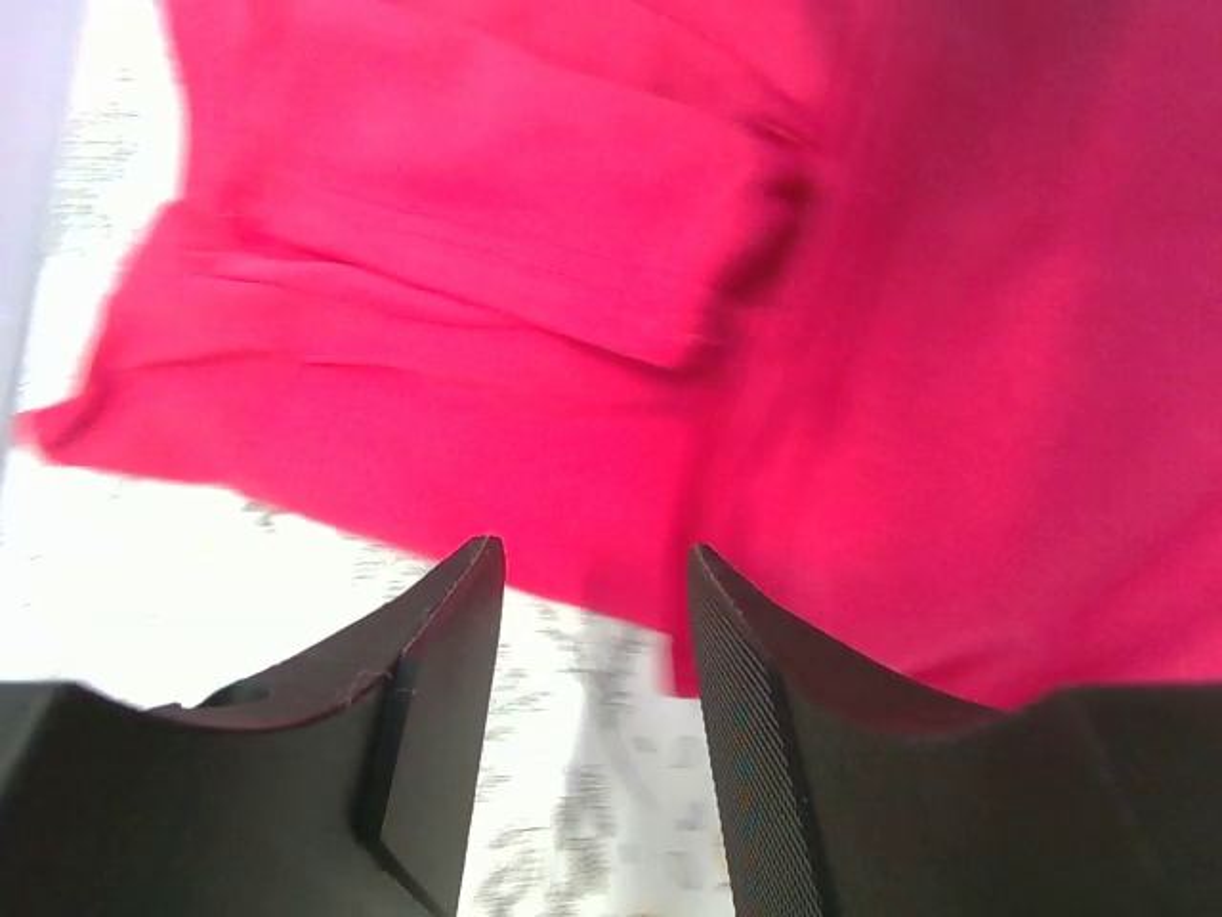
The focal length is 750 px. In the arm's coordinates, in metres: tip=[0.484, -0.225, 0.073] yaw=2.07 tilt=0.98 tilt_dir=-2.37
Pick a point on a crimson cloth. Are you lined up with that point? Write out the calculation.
Crimson cloth: pixel (833, 291)
Where the gripper would land if lowered straight down: (665, 543)
Offset right in the picture: about 0.045 m
Offset up in the picture: about 0.059 m
Picture right, in the arm's axes = (cos(yaw), sin(yaw)) = (cos(2.07), sin(2.07)) = (-0.479, 0.878)
Picture up, in the arm's axes = (-sin(yaw), cos(yaw)) = (-0.878, -0.479)
Move = offset right * picture right + offset up * picture up = 0.045 * (-0.479, 0.878) + 0.059 * (-0.878, -0.479) = (-0.073, 0.011) m
New position = tip + move = (0.484, -0.225) + (-0.073, 0.011) = (0.411, -0.214) m
Distance to move = sqrt((-0.073)^2 + 0.011^2) = 0.074 m
Lined up (within 0.02 m)? 0.074 >= 0.02, so no
